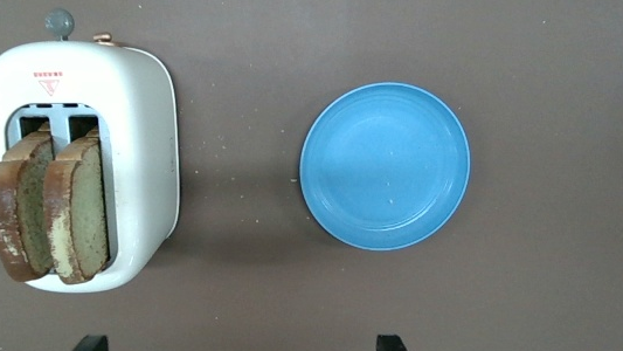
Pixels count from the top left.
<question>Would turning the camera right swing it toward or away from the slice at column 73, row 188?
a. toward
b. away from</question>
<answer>b</answer>
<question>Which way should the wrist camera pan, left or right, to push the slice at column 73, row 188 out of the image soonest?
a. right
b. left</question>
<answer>a</answer>
